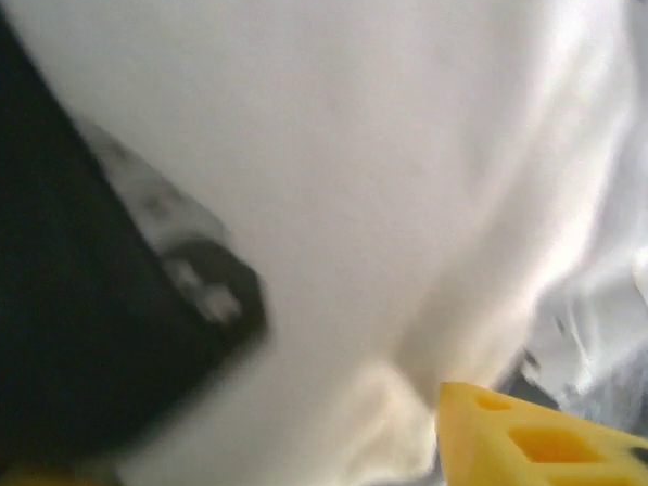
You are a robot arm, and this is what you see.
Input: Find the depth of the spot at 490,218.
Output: roughly 8.2 centimeters
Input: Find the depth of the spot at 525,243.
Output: roughly 8.6 centimeters
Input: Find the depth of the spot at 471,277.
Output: roughly 8.4 centimeters
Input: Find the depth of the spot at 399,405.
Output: roughly 8.6 centimeters
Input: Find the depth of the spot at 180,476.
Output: roughly 6.9 centimeters
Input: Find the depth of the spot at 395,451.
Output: roughly 9.0 centimeters
